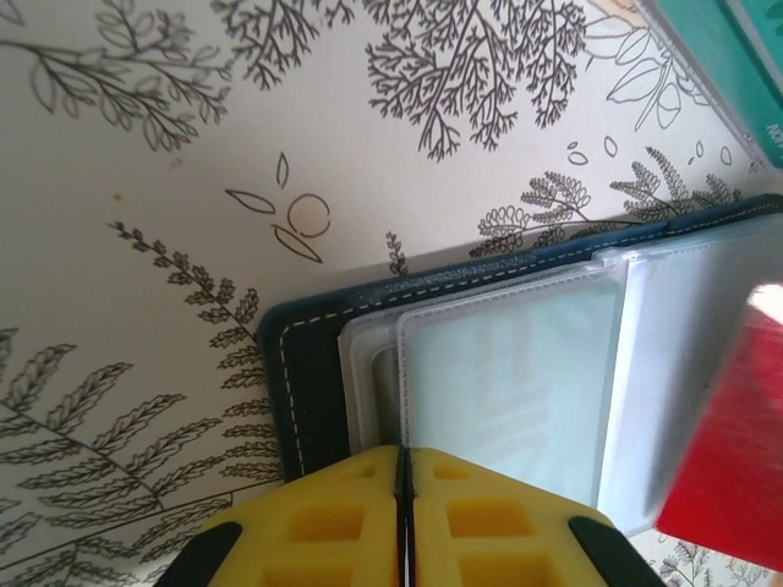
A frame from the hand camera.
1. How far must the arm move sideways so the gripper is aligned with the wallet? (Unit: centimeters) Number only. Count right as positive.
3.3
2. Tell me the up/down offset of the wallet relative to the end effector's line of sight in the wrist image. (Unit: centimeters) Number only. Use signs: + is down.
-1.2
